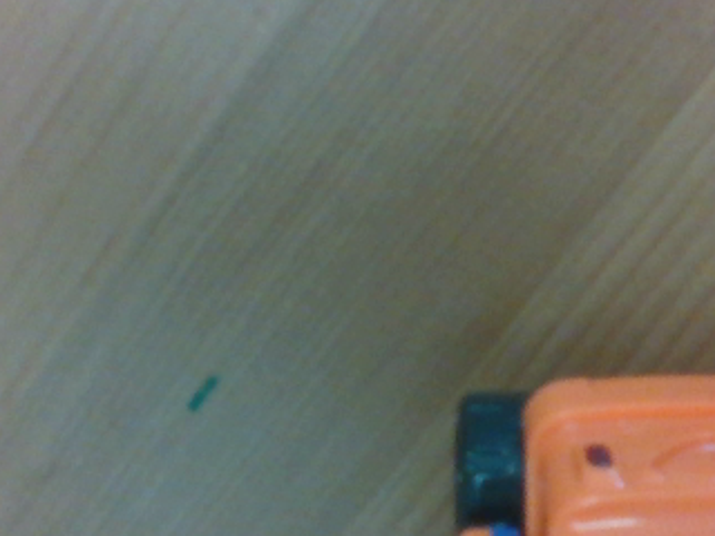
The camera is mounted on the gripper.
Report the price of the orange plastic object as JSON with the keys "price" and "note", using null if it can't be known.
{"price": null, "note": "The price can't be told from the photo."}
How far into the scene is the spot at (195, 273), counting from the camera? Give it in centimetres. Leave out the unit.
15.2
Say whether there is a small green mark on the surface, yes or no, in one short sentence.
Yes, there is a small green mark on the surface.
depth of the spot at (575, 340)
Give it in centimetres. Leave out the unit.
15.0
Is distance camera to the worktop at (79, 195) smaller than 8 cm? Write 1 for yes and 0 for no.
0
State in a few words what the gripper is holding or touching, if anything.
Nothing that can be seen
